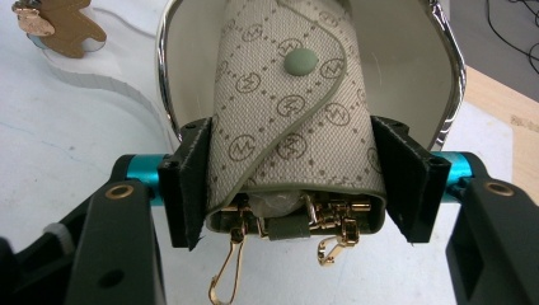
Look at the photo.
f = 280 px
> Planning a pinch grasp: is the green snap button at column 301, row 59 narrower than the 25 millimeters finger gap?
yes
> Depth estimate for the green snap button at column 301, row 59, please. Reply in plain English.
The picture puts the green snap button at column 301, row 59 at a depth of 95 millimeters.
